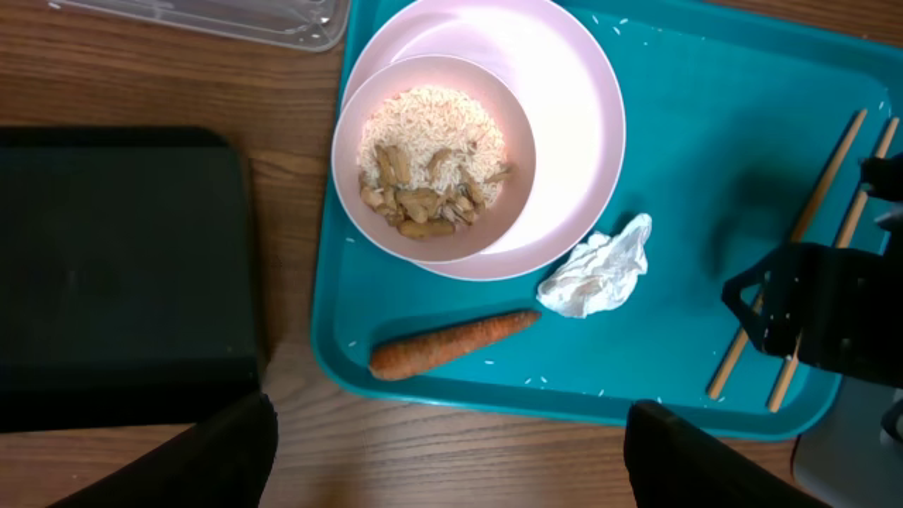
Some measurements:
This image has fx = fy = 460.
> Relative to the gripper's fingertips, what are the x, y and z of the white tissue? Camera axes x right, y down, z forward; units cm.
(9.5, -1.0, 22.5)
> Estimate the camera-relative 3D coordinates of the carrot. Units: cm. Axes: x right, y down, z forward.
(-3.5, 7.2, 31.9)
